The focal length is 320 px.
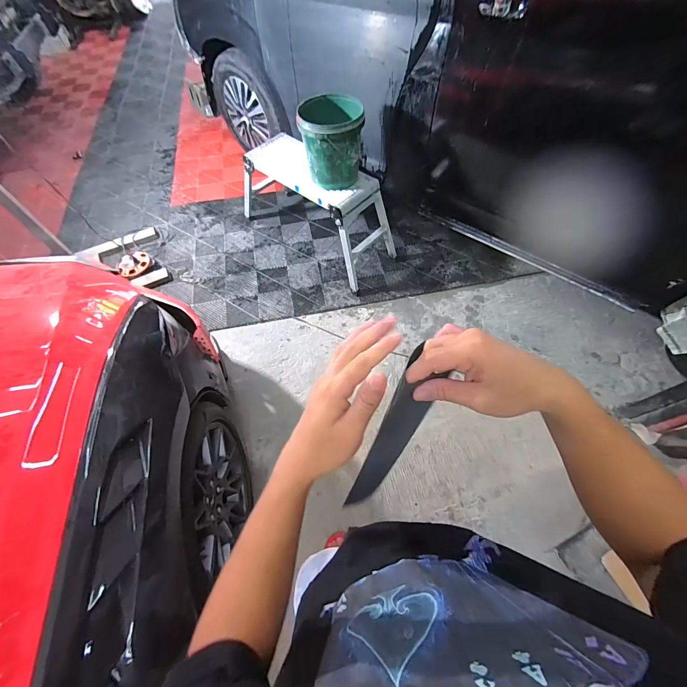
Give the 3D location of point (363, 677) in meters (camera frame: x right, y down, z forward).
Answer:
(0.015, 0.255, 0.244)

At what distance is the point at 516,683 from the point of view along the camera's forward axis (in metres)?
0.225

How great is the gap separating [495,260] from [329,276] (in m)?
1.105

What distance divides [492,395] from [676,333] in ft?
5.742

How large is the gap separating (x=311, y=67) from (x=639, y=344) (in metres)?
2.312

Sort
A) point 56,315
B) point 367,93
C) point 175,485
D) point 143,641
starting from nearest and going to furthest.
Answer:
1. point 143,641
2. point 175,485
3. point 56,315
4. point 367,93

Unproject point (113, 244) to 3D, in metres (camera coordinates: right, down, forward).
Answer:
(-1.459, -0.631, 2.025)

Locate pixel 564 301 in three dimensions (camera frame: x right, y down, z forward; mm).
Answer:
(1299, -245, 1872)

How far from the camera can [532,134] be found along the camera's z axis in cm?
151.1

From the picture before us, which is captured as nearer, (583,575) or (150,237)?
(583,575)

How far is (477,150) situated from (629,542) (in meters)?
1.841

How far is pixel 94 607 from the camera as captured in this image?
545 mm

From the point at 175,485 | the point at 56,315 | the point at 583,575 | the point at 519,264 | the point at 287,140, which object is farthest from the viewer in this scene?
the point at 519,264

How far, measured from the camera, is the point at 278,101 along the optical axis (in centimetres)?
207.0

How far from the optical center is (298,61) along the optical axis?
1779 millimetres

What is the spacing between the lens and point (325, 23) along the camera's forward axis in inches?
61.56

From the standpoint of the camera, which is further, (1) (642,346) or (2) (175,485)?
(1) (642,346)

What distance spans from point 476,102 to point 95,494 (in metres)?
1.932

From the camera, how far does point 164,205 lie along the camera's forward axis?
7.873ft

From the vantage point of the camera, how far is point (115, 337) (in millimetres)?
859

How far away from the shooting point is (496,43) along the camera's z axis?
1.215 metres

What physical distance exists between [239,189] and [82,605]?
259.3 centimetres

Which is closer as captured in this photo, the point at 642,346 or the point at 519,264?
the point at 642,346
